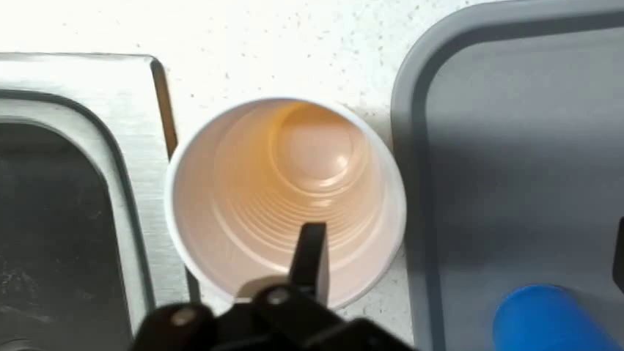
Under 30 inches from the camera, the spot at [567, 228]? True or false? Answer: true
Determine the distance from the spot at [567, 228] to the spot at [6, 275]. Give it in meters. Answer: It's about 0.483 meters.
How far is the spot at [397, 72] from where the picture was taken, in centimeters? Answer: It's 28.8 centimeters away.
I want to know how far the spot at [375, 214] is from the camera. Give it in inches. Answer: Roughly 10.0 inches from the viewpoint.
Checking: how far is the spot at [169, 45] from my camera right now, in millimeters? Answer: I'd estimate 317 millimeters.
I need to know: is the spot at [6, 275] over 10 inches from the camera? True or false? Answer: true
